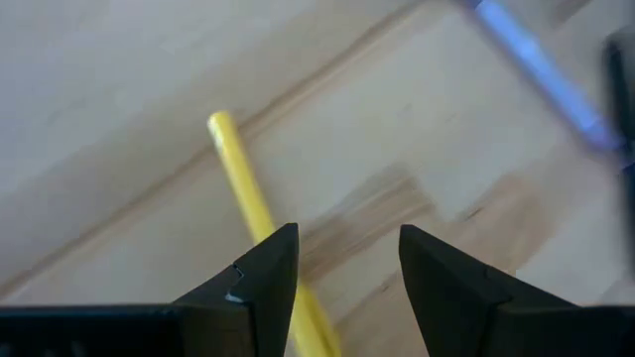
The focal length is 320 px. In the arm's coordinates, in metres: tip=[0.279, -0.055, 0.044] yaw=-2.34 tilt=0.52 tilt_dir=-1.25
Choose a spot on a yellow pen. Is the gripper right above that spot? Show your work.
Yellow pen: at (248, 193)
Going straight down, the gripper lands at: (319, 231)
Offset right in the image: about -0.033 m
Offset up in the image: about 0.017 m
Image right, in the arm's axes = (cos(yaw), sin(yaw)) = (cos(-2.34), sin(-2.34)) = (-0.696, -0.718)
Image up, in the arm's axes = (-sin(yaw), cos(yaw)) = (0.718, -0.696)
Move = offset right * image right + offset up * image up = -0.033 * (-0.696, -0.718) + 0.017 * (0.718, -0.696) = (0.035, 0.012) m
Goal = tip + move = (0.279, -0.055) + (0.035, 0.012) = (0.314, -0.043) m
Distance to move = sqrt(0.035^2 + 0.012^2) = 0.037 m
Lined up (within 0.02 m)? 0.037 >= 0.02, so no
